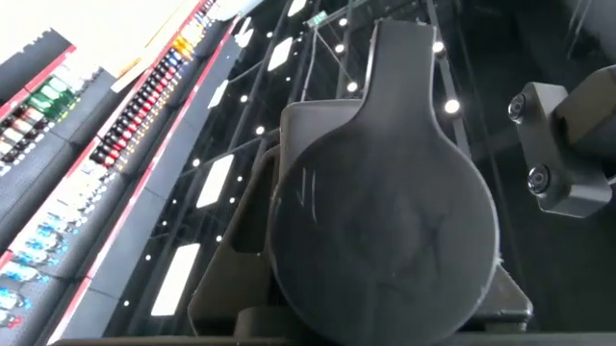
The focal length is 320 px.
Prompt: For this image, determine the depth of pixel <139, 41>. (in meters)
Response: 0.697

